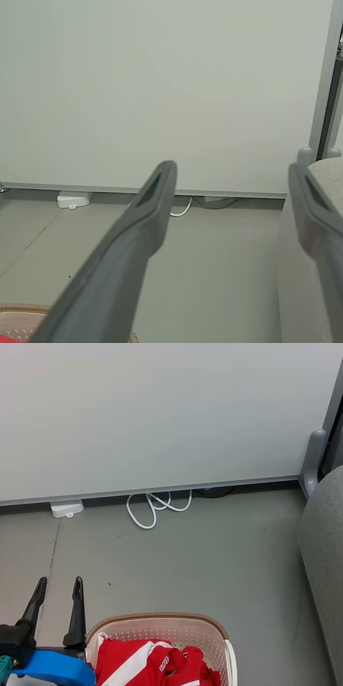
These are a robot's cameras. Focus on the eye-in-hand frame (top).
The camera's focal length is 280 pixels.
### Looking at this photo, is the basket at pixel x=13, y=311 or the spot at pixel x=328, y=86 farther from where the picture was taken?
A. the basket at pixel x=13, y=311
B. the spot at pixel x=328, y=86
B.

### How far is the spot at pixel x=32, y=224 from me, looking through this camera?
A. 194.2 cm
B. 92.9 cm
B.

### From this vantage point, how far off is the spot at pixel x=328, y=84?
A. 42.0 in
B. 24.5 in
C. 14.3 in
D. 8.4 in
B.

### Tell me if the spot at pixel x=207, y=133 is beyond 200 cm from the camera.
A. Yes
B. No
B.

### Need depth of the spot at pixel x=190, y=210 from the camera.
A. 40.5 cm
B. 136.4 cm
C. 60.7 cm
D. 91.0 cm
D.

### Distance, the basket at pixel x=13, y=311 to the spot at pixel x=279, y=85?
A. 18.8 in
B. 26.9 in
B.

